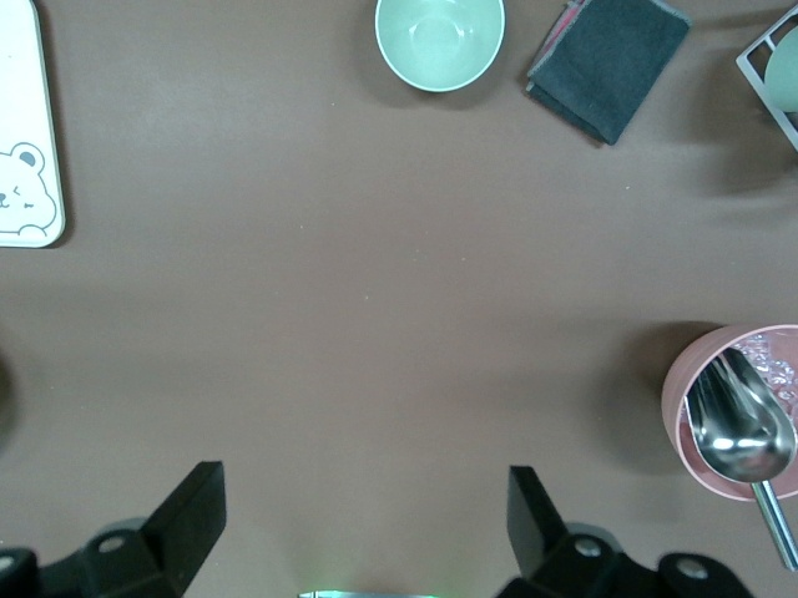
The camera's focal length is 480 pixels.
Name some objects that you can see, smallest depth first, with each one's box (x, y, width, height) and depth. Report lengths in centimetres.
1. dark green cloth: [527, 0, 164, 145], 48.2 cm
2. mint green bowl: [375, 0, 130, 92], 48.4 cm
3. metal spoon: [687, 348, 111, 223], 51.2 cm
4. white bear tray: [0, 0, 65, 248], 52.4 cm
5. pink cup: [662, 324, 136, 177], 53.0 cm

